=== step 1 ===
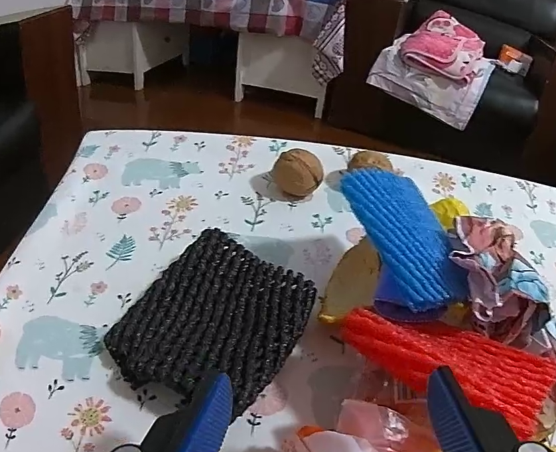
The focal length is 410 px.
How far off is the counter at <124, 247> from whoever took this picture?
Around 259mm
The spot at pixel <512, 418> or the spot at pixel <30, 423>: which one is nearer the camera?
The spot at pixel <512, 418>
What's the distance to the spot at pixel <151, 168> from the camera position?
Around 329mm
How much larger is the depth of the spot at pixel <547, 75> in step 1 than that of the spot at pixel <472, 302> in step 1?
Around 947mm
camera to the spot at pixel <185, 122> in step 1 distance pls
Around 1550mm
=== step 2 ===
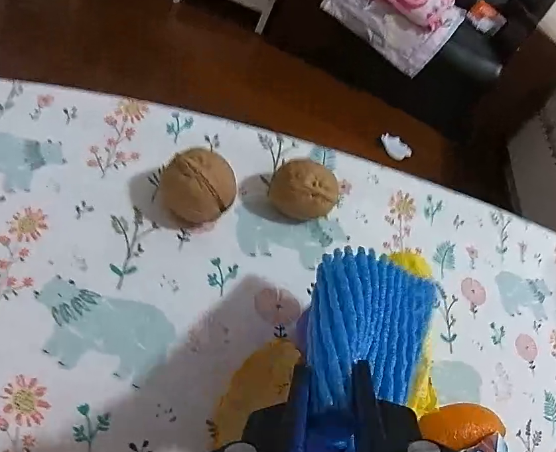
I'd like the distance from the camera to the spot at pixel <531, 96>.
Around 1121mm
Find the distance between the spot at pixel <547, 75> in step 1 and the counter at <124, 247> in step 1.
Around 1432mm
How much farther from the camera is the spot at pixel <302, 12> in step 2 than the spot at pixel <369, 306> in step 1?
1012mm
